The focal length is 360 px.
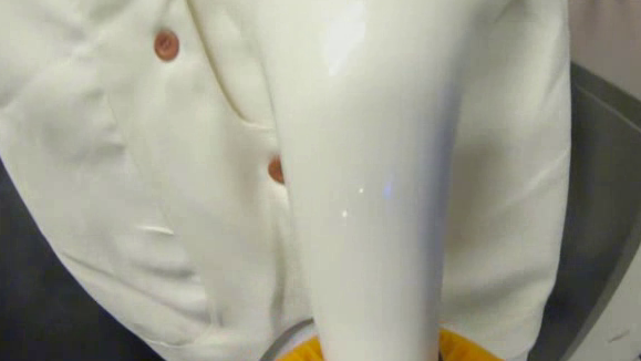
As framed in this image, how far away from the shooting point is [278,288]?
0.204 m

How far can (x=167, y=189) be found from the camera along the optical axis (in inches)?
7.09

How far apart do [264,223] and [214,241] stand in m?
0.038

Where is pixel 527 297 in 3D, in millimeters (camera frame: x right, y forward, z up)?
(120, 179, -81)

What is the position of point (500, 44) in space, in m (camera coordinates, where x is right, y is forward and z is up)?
(0.068, 0.120, 0.062)

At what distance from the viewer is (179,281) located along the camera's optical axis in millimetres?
222

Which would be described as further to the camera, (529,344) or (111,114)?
(529,344)

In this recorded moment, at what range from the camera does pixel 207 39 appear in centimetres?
13.5

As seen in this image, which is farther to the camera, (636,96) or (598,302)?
(598,302)

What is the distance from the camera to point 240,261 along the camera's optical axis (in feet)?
0.648

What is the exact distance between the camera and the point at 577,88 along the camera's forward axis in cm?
15.5

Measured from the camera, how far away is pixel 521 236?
0.521 ft

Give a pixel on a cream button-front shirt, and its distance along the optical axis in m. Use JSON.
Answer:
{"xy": [93, 106], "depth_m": 0.158}

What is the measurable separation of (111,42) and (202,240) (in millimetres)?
129

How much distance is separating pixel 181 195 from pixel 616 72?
0.785 feet

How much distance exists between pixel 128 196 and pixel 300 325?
0.144 metres

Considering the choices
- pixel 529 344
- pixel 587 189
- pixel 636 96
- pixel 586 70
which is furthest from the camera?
pixel 529 344

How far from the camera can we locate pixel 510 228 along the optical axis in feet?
0.516

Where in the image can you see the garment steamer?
(371, 138)
